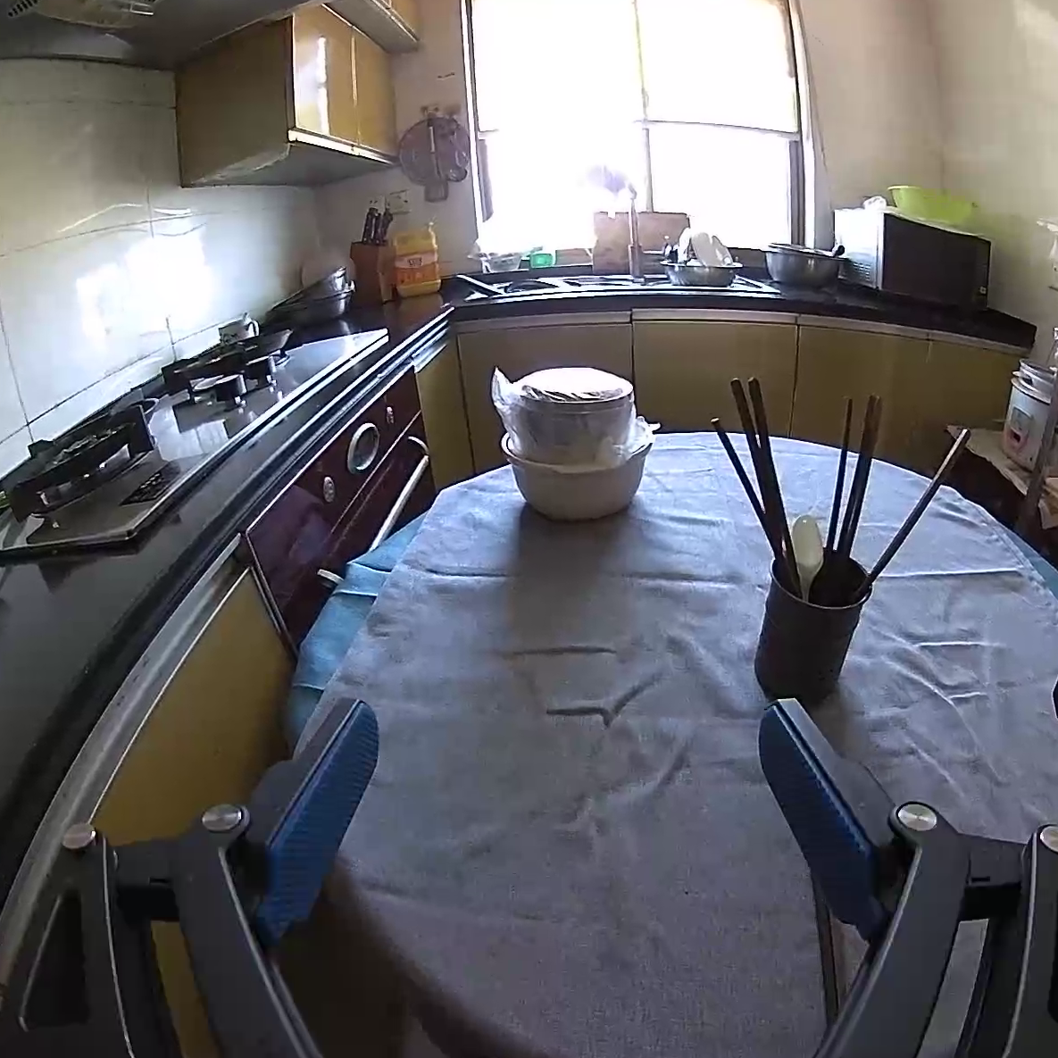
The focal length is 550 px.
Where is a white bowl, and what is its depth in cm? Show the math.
Location: (557, 491)
Edges: (514, 478), (640, 481)
Size in the image = sqrt((640 - 514)^2 + (481 - 478)^2) = 126 px
Actual size ≈ 15.0 cm
Distance from the camera = focal length * actual size / size in the image = 550 * 15.0 / 126 = 65.5 cm
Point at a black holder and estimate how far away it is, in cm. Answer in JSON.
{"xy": [805, 640], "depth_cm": 37.4}
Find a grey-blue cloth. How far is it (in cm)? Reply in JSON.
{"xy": [572, 862], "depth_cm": 31.5}
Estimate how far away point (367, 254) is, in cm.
146.8
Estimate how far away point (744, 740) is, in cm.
38.5
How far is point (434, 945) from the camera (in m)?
0.27
